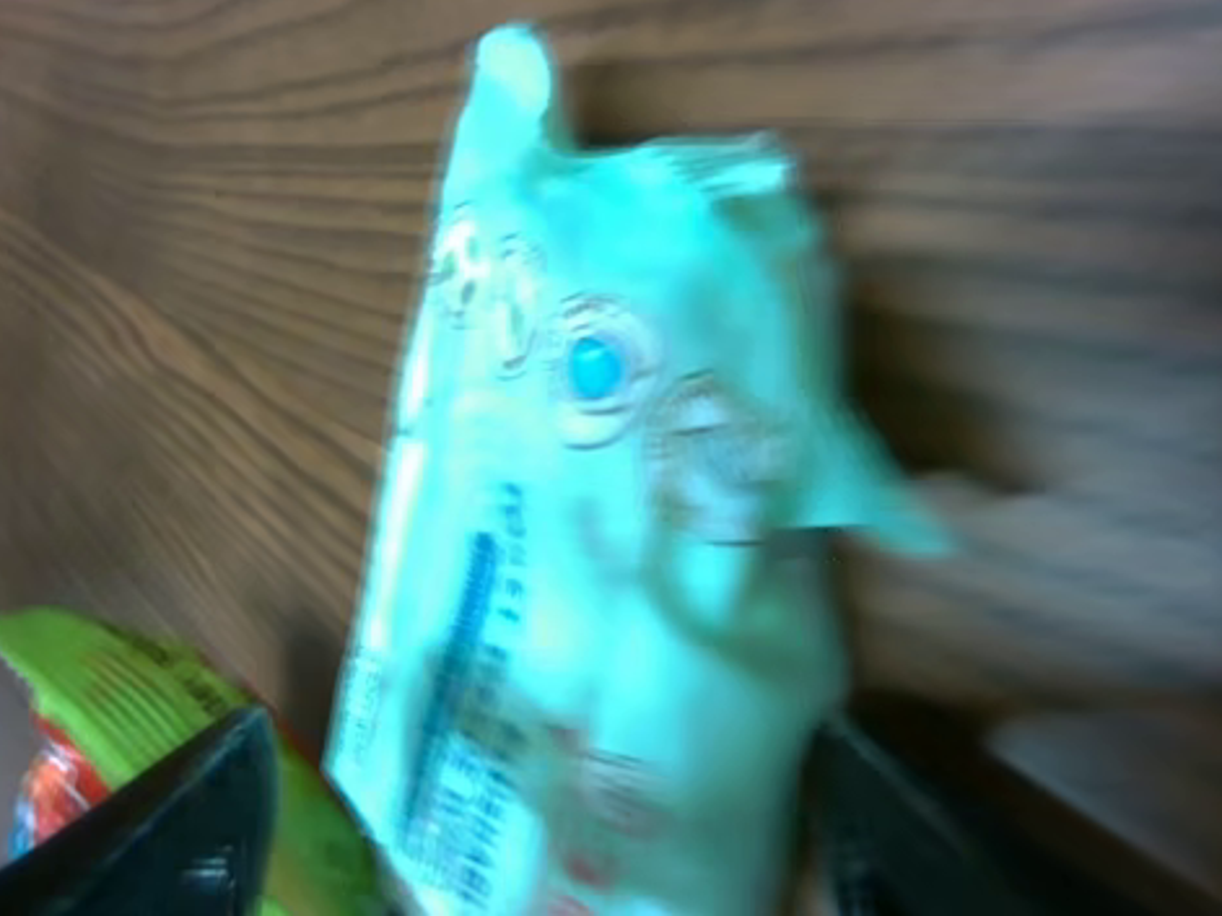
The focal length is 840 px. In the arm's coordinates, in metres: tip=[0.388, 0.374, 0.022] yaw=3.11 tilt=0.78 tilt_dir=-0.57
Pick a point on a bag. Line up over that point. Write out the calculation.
Bag: at (595, 660)
Where the gripper would land: (538, 754)
Gap right in the picture: about 0.011 m
Gap up in the picture: about 0.014 m
Picture right, in the arm's axes = (cos(yaw), sin(yaw)) = (cos(3.11), sin(3.11)) = (-1.000, 0.032)
Picture up, in the arm's axes = (-sin(yaw), cos(yaw)) = (-0.032, -1.000)
Move = gap right * picture right + gap up * picture up = 0.011 * (-1.000, 0.032) + 0.014 * (-0.032, -1.000) = (-0.011, -0.014) m
New position = tip + move = (0.388, 0.374) + (-0.011, -0.014) = (0.377, 0.360) m
Distance to move = sqrt((-0.011)^2 + (-0.014)^2) = 0.018 m
Lined up before the move (within 0.02 m)? 0.018 < 0.02, so yes
